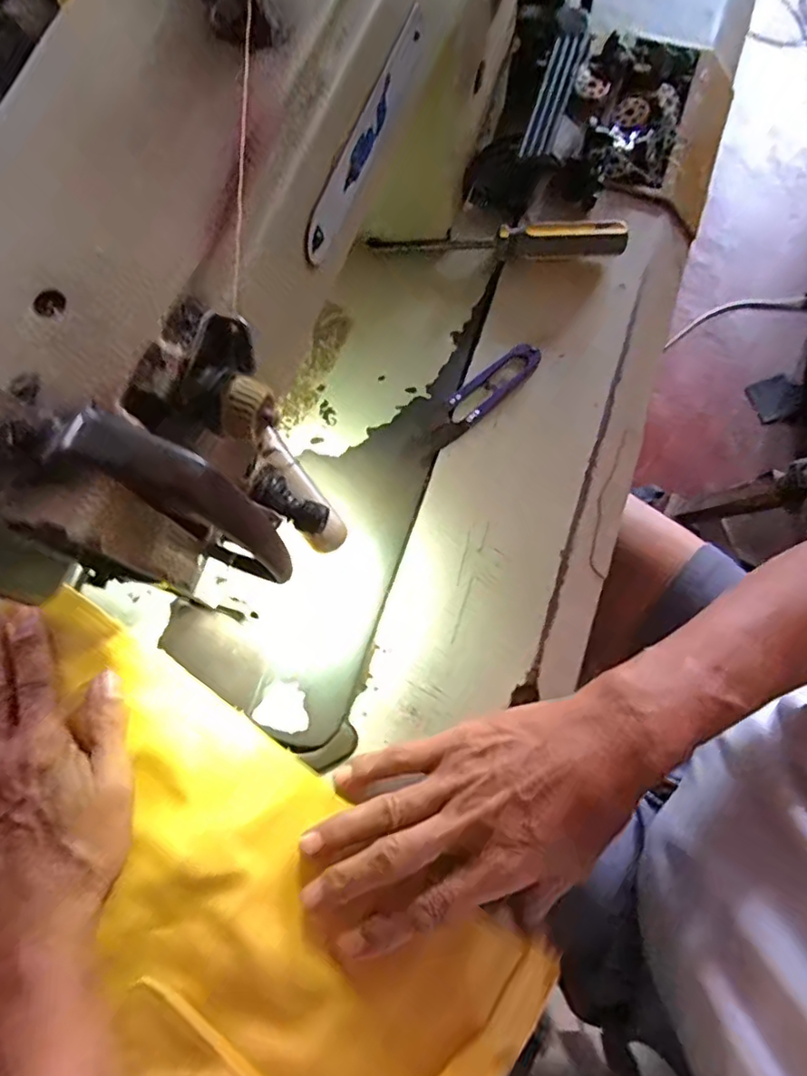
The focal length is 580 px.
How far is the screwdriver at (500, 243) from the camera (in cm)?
38.5
